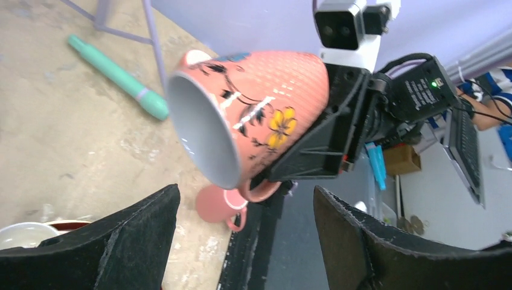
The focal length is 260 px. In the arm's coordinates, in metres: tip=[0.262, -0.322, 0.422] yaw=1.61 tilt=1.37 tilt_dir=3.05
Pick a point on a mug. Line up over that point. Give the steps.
Mug: pixel (247, 99)
Going straight down, the gripper lands at: (122, 251)
Offset right in the picture ≈ -0.017 m, ignoring height (the point only appears right of the landing spot because of the viewpoint)
Offset up in the picture ≈ 0.040 m
Picture right, in the arm's axes = (cos(yaw), sin(yaw)) = (cos(1.61), sin(1.61)) = (-0.039, 0.999)
Picture up, in the arm's axes = (-sin(yaw), cos(yaw)) = (-0.999, -0.039)
Move = offset right × picture right + offset up × picture up = -0.017 × (-0.039, 0.999) + 0.040 × (-0.999, -0.039) = (-0.039, -0.019) m
Target = tip + move = (0.262, -0.322) + (-0.039, -0.019) = (0.223, -0.341) m
Length of the move = √((-0.039)² + (-0.019)²) = 0.043 m
Already lined up (within 0.02 m)? 0.043 ≥ 0.02, so no
